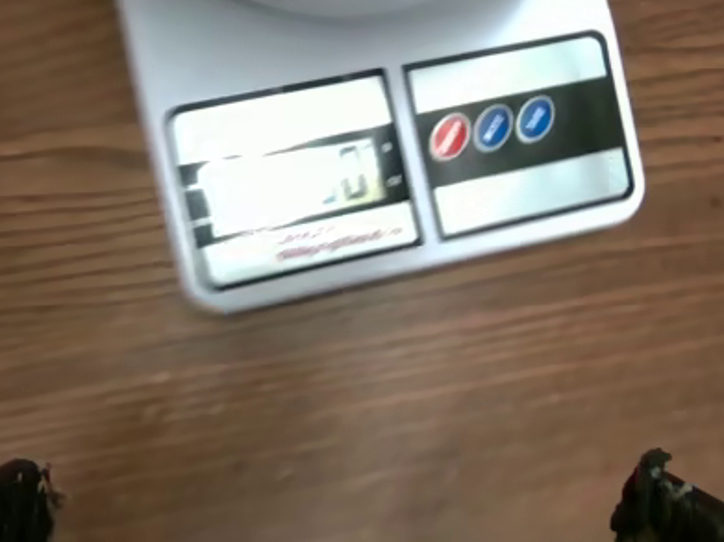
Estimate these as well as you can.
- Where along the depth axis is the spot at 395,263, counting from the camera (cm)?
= 18.7
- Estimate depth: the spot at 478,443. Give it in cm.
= 19.7
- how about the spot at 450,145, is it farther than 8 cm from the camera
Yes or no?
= yes
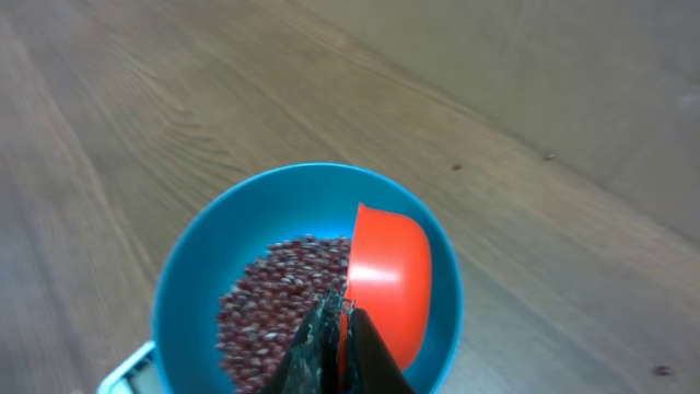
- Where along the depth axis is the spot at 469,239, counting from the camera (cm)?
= 32.1
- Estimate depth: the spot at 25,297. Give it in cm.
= 30.4
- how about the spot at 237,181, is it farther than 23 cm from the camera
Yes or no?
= yes
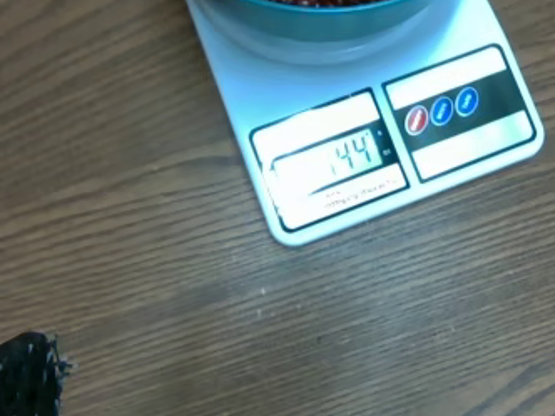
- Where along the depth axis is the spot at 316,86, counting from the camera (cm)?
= 27.7
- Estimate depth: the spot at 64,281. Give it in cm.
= 29.2
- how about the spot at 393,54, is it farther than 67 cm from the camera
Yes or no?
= no
